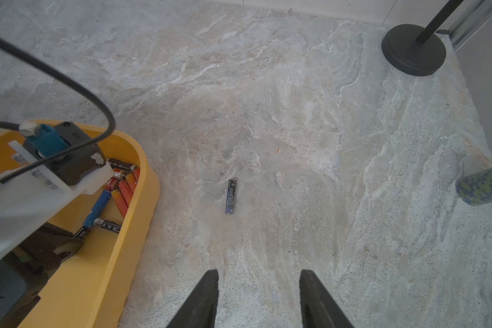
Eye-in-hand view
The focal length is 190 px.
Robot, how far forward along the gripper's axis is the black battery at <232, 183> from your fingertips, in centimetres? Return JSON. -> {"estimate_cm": 15.3}
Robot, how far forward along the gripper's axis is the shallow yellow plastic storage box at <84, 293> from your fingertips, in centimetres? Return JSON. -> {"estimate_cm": 6.3}
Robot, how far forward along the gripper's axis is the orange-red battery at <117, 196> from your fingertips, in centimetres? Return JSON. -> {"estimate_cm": 13.1}
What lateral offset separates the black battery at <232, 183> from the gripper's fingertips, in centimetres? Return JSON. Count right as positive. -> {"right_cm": -3.7}
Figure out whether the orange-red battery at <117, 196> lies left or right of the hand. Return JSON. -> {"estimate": "left"}
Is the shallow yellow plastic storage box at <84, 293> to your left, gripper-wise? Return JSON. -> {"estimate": true}
